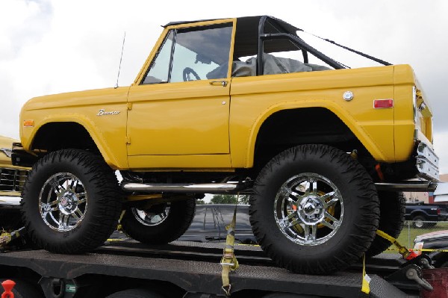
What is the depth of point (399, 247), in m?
4.45
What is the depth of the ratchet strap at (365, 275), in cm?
303.1
